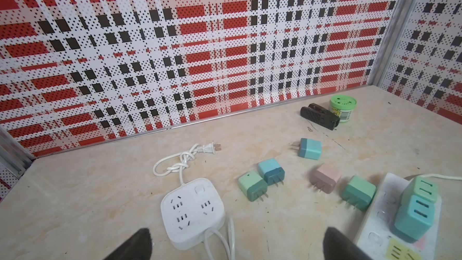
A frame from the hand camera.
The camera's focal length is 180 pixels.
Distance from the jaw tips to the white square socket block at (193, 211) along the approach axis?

Roughly 15.3 cm ahead of the tips.

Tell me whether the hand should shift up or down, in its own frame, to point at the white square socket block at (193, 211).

Move down.

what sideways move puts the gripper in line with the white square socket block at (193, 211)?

7.1 cm left or so.

